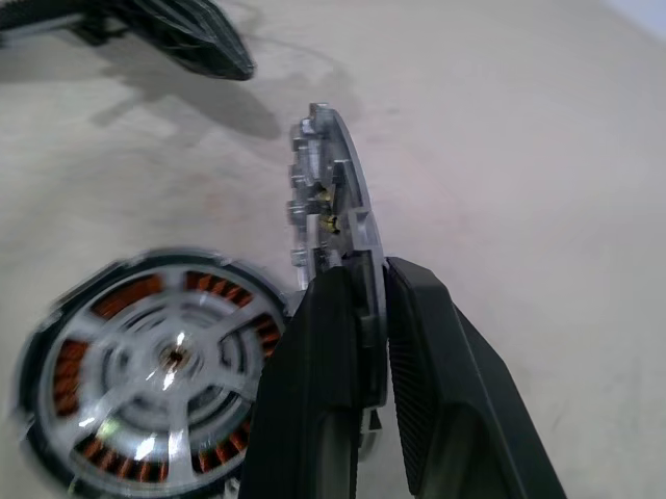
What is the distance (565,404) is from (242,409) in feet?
0.455

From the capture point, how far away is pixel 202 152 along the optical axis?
22.1cm

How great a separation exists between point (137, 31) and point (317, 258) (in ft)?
0.524

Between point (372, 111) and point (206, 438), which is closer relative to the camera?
point (206, 438)

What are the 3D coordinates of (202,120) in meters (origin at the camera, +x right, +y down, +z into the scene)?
(-0.073, -0.075, 0.235)

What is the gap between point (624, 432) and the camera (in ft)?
0.553

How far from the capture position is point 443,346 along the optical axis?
6.5 centimetres

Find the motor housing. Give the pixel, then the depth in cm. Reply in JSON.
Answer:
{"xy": [156, 364], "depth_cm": 11.5}

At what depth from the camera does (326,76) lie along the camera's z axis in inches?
11.06

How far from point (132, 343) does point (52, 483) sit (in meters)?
0.040

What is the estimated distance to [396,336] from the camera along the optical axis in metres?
0.074

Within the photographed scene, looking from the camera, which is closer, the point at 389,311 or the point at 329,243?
the point at 389,311

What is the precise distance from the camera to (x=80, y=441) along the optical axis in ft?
0.338

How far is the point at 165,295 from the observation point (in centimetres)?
12.2

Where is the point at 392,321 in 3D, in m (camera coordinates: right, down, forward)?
(0.012, 0.014, 0.077)

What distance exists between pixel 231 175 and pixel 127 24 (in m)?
0.087

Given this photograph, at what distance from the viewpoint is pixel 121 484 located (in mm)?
101

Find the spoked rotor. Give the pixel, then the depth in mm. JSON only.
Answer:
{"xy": [333, 198], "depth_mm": 116}

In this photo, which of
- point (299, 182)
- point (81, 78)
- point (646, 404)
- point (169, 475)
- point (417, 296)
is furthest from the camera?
point (81, 78)
